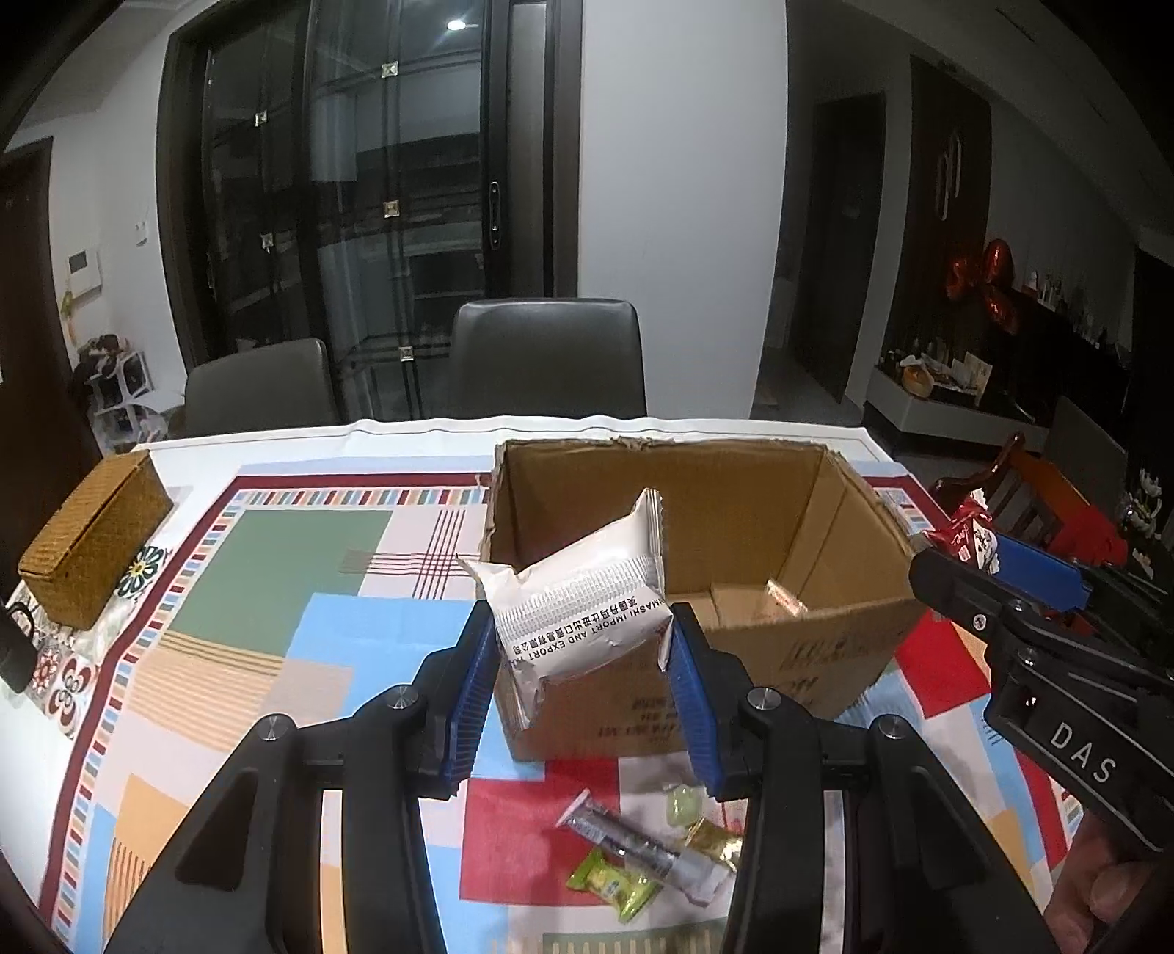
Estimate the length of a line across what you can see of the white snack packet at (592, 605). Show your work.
True size ≈ 4.2 cm
Opposite edges: (500, 644), (664, 576)
Apparent size = √((664 − 500)² + (644 − 576)²) = 178 px
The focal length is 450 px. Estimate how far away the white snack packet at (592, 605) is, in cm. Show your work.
Distance from the camera = focal length × true size / apparent size = 450 × 4.2 / 178 = 10.6 cm
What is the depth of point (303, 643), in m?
0.314
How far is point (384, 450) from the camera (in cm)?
56.5
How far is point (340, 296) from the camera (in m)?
1.277
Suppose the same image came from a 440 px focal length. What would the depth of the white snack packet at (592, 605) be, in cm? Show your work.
Distance from the camera = focal length × true size / apparent size = 440 × 4.2 / 178 = 10.4 cm
